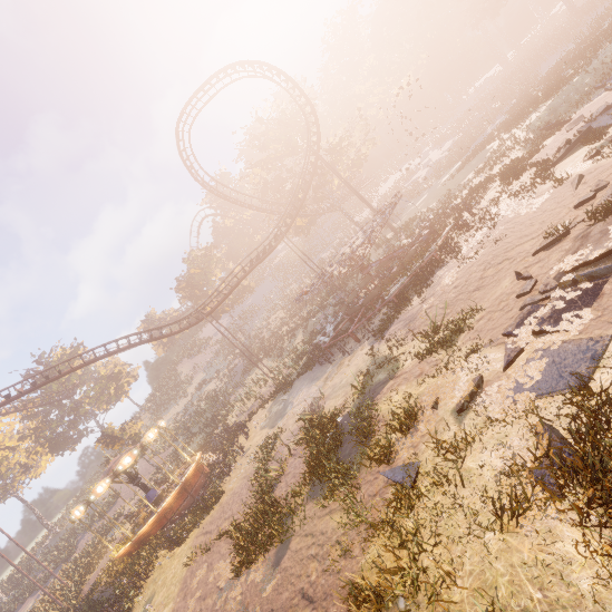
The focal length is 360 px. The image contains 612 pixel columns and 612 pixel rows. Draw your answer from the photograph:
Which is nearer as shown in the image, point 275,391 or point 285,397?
point 285,397

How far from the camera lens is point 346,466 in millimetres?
10049

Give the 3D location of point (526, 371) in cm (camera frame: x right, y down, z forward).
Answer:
(483, 146, 792)

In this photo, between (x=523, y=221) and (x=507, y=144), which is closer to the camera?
(x=523, y=221)

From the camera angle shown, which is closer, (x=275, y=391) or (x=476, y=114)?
(x=275, y=391)

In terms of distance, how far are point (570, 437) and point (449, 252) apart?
1334cm

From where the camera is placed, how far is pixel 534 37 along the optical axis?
7315 centimetres

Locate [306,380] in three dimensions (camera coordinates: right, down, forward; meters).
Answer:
(-0.03, 4.99, 23.51)

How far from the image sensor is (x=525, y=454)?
6.22 m

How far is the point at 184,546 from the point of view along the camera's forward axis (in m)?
16.5

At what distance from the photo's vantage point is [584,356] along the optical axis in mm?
7022

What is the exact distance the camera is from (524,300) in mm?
10152

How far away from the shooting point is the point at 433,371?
1106cm

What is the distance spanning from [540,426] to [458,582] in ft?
10.0

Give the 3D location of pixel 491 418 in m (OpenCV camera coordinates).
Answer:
(3.84, 2.35, 7.46)

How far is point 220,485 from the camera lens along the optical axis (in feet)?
64.3

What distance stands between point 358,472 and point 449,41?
81182 mm

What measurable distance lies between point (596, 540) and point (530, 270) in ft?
29.3

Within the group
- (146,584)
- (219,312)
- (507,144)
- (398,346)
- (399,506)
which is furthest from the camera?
(219,312)

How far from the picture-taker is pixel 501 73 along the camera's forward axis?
2645 inches

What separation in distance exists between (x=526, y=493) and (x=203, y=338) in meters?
77.1

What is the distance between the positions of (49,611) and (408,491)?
31.9 metres

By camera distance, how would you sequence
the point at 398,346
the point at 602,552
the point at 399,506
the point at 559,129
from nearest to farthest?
the point at 602,552, the point at 399,506, the point at 398,346, the point at 559,129
